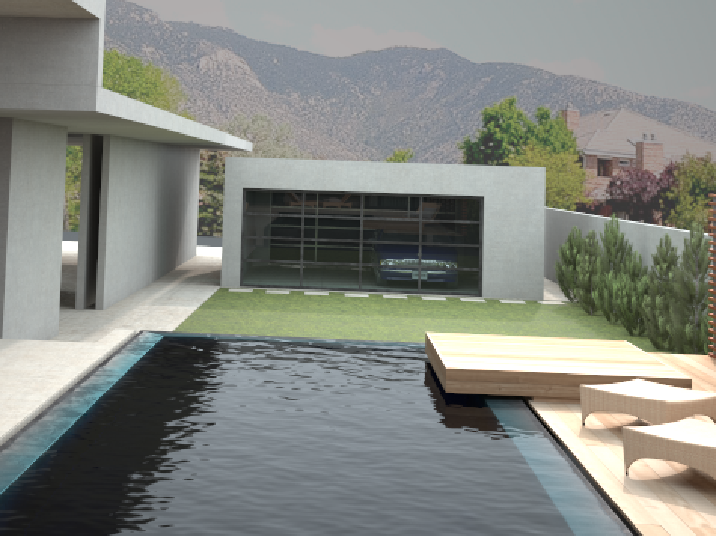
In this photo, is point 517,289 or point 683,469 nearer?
point 683,469

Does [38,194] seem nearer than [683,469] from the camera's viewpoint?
No

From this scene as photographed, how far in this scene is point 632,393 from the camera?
410 inches

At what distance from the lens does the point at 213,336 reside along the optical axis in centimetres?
1485

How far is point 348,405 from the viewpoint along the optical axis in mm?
10924

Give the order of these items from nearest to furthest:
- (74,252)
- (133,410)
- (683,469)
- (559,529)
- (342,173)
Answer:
(559,529), (683,469), (133,410), (342,173), (74,252)

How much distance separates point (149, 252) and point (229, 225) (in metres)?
1.80

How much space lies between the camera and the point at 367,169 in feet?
93.9

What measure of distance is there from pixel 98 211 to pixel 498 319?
24.1ft

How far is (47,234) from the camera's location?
17.9 meters

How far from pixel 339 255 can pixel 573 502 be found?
68.6 feet

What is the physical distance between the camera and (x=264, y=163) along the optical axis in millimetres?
28578

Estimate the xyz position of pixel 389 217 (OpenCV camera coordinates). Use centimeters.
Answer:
(66, -109, 2886)

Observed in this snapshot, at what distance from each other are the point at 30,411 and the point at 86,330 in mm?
9918

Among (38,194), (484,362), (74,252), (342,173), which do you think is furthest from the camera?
(74,252)

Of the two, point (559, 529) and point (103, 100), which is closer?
point (559, 529)

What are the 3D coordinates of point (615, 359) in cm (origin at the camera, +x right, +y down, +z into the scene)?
(230, 79, 1258)

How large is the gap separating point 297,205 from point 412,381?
16.8 m

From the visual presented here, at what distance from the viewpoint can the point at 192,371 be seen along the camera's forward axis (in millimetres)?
12311

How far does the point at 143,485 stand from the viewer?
792 cm

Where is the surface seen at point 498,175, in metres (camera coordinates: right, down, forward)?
(2.95, -1.98, 28.69)

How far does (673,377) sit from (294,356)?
3.80m

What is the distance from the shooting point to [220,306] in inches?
965
